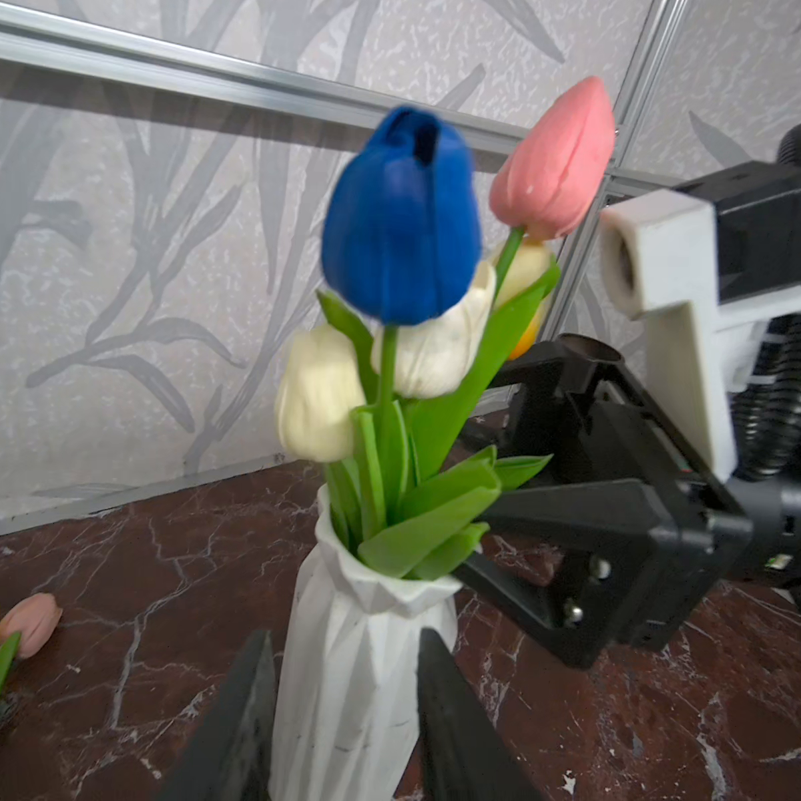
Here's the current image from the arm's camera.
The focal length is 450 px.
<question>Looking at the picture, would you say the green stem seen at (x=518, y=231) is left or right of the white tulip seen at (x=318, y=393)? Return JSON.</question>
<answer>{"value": "right"}</answer>
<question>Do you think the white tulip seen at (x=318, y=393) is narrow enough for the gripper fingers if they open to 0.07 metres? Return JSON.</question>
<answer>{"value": true}</answer>
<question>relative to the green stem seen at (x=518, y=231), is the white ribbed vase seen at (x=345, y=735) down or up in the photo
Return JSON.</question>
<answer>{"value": "down"}</answer>
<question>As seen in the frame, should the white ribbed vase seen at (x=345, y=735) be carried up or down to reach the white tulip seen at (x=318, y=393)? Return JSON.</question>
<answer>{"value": "up"}</answer>
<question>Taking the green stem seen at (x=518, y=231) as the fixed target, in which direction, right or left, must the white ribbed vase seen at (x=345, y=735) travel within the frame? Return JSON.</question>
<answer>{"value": "right"}</answer>
